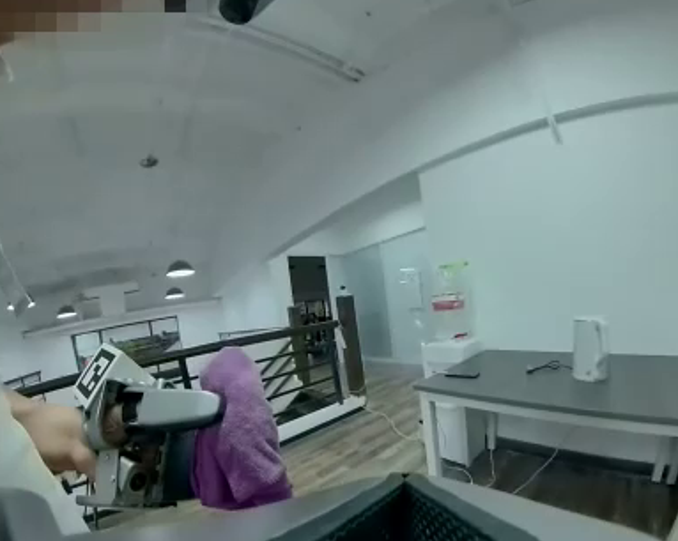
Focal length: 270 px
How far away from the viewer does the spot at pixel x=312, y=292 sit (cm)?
It's roughly 548.1 cm from the lens.

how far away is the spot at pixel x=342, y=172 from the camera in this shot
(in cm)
Around 274.8 cm.

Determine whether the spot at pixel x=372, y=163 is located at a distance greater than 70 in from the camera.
Yes.

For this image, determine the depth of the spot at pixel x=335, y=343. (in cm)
Its depth is about 281.1 cm.

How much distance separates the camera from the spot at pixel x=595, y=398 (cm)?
Its depth is about 56.1 cm.

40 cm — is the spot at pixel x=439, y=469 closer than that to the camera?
No.

